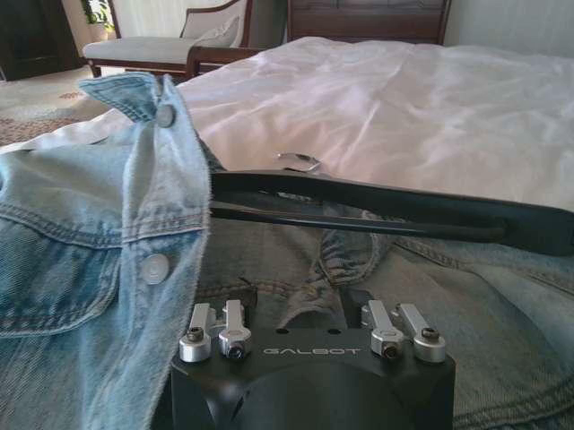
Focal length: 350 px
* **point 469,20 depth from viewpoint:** 2459 mm
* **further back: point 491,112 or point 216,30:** point 216,30
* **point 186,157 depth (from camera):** 235 mm
